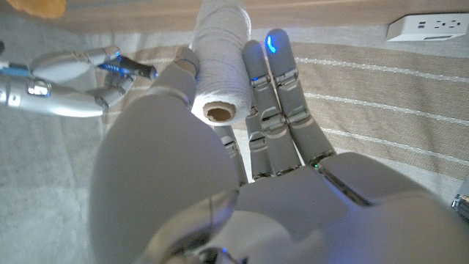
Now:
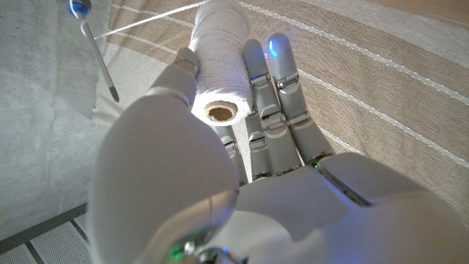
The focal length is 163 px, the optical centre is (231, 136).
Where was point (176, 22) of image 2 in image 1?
hidden
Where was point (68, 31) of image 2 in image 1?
[71, 131]
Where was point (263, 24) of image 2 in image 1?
hidden
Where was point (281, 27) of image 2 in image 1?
hidden
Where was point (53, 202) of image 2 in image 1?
out of view
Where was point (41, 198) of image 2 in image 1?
out of view
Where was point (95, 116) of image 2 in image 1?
hidden
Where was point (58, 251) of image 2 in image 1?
out of view
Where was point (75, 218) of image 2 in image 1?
out of view
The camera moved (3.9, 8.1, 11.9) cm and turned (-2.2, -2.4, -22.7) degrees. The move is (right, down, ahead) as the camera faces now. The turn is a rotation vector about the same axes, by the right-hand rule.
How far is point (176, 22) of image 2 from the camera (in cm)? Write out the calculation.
Same point in image 1: hidden, so can't triangulate
Depth ≈ 65.7 cm
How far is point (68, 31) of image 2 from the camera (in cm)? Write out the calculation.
Same point in image 1: (71, 131)
Lens distortion: small, but non-square pixels can throw off triangulation
Depth ≈ 76.4 cm
